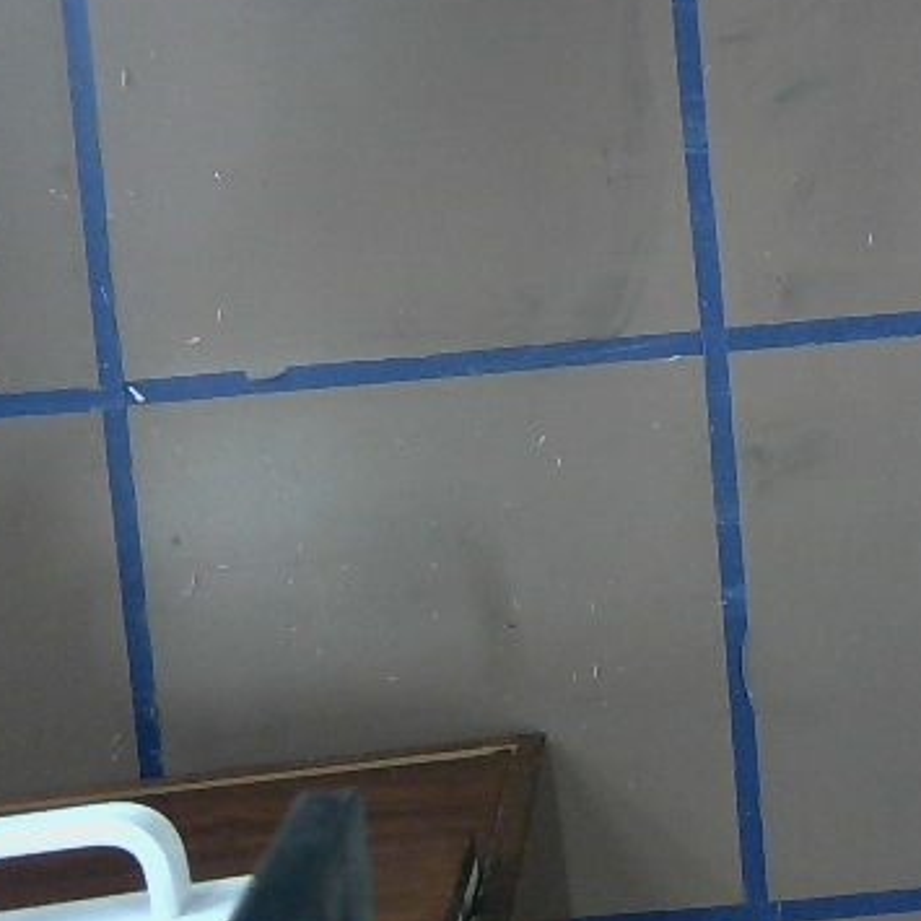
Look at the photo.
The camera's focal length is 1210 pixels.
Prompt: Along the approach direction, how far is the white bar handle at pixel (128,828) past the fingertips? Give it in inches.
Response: 7.7 in

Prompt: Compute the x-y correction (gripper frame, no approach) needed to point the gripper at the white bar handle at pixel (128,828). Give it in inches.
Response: Left: 6.6 in, down: 4.0 in

